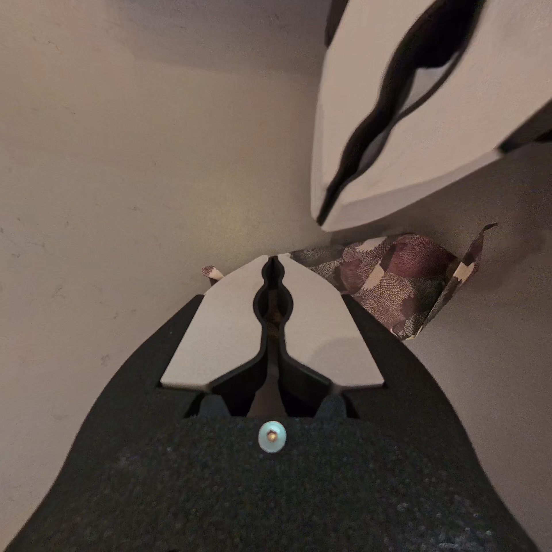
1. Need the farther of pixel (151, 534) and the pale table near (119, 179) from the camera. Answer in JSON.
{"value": "pale table near (119, 179)"}
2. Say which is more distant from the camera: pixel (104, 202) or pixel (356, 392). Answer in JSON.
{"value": "pixel (104, 202)"}
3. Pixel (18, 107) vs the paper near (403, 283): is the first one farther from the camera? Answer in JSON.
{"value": true}
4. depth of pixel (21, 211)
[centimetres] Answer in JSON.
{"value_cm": 16.3}
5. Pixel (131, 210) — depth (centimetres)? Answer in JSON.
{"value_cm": 15.7}
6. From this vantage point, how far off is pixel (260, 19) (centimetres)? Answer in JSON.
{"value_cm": 16.1}
